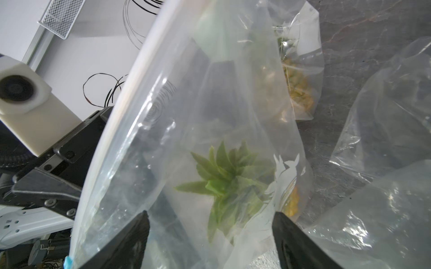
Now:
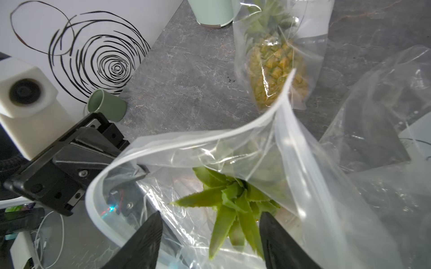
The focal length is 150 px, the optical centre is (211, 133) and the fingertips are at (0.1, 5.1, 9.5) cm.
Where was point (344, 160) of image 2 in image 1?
[369, 168]
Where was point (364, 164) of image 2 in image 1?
[392, 169]
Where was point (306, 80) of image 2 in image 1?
[307, 91]
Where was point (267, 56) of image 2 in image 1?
[265, 77]
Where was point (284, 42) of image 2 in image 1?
[279, 63]
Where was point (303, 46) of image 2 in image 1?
[300, 62]
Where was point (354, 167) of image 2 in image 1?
[380, 174]
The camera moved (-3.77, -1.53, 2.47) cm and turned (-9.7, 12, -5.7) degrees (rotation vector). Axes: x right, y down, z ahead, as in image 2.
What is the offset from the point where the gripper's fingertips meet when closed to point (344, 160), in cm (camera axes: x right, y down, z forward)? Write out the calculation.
Same point in image 1: (369, 168)
Lens distortion: small
With the camera's turn undone = (369, 168) rotated by (9.7, -12, 5.7) degrees = (309, 150)
Shift in x = 309 − 344 = -35 px
Pixels from centre = 309 − 211 = 98 px
Depth = (focal length × move right − pixels from centre × move ahead) ÷ shift = (150 × (-3.77) − 98 × 2.47) ÷ (-35) = (-565.5 − 242.06) ÷ (-35) = -807.56 ÷ (-35) = 23.1 cm
Right of the camera ≈ 20.5 cm
Down from the camera ≈ 3.9 cm
From the fingertips = (right, down, depth) − fingertips = (20.5, 3.9, 23.1) − (0.1, 5.1, 9.5) = (20.4, -1.2, 13.6) cm
Would the fingertips close on that exact spot? no
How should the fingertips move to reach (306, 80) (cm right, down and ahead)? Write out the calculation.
Same point in image 1: (307, 91)
Lens distortion: small
With the camera's turn undone = (307, 91) rotated by (9.7, -12, 5.7) degrees = (276, 76)
Shift in x = 276 − 306 = -30 px
Pixels from centre = 276 − 211 = 65 px
Depth = (focal length × move right − pixels from centre × move ahead) ÷ shift = (150 × (-3.77) − 65 × 2.47) ÷ (-30) = (-565.5 − 160.55) ÷ (-30) = -726.05 ÷ (-30) = 24.2 cm
Right of the camera ≈ 15.3 cm
Down from the camera ≈ -8.1 cm
From the fingertips = (right, down, depth) − fingertips = (15.3, -8.1, 24.2) − (0.1, 5.1, 9.5) = (15.2, -13.2, 14.7) cm
Would the fingertips close on that exact spot? no
